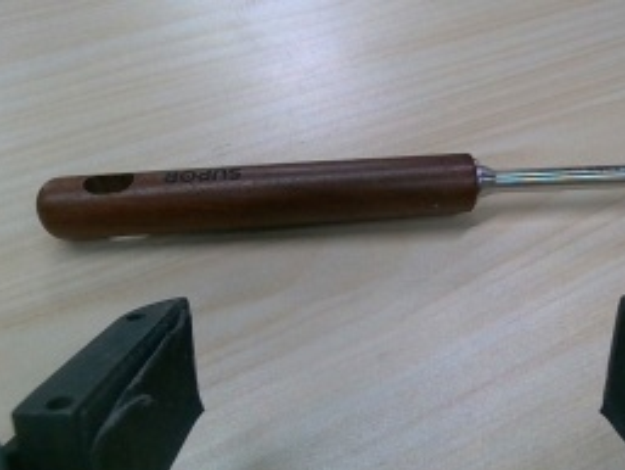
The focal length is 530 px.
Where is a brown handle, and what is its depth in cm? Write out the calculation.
Location: (302, 193)
Edges: (40, 210), (477, 182)
Span in the image = √((477 − 40)² + (210 − 182)²) = 438 px
Physical span ≈ 12.5 cm
Depth = focal length × physical span ÷ span in the image = 530 × 12.5 ÷ 438 = 15.1 cm
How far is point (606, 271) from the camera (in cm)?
15.7
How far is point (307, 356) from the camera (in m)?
0.144
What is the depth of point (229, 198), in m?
0.151
